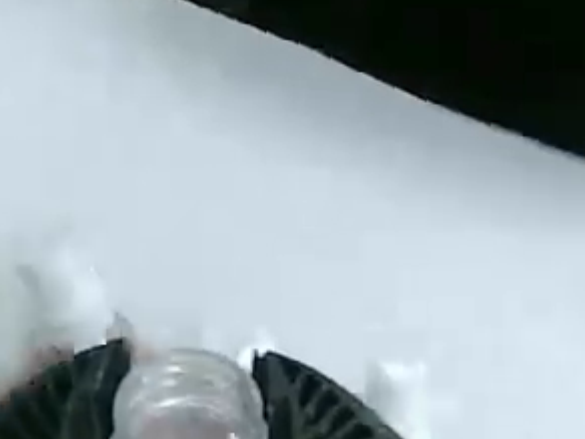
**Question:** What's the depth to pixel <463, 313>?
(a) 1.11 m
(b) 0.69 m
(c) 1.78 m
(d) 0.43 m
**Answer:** (d)

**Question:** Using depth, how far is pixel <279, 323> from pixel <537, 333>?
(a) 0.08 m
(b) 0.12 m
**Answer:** (b)

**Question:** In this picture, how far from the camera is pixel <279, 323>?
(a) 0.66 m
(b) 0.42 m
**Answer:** (b)

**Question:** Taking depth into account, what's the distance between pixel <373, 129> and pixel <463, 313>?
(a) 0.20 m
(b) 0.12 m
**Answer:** (b)

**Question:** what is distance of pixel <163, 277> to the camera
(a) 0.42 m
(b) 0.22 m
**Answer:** (a)

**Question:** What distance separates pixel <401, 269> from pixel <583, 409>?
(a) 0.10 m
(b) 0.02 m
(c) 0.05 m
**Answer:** (a)

